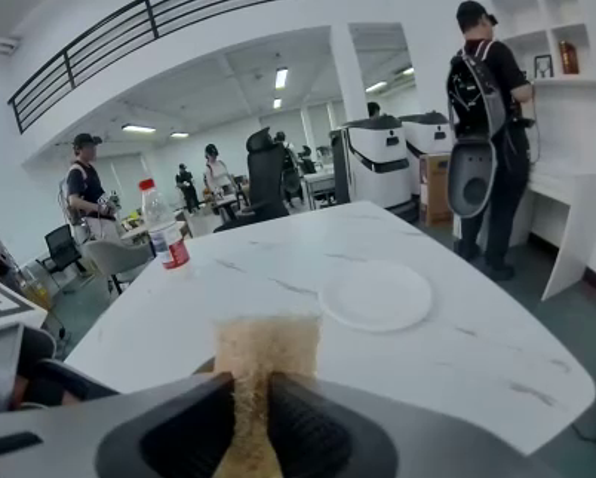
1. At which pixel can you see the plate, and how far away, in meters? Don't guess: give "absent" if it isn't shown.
(377,296), 0.30 meters
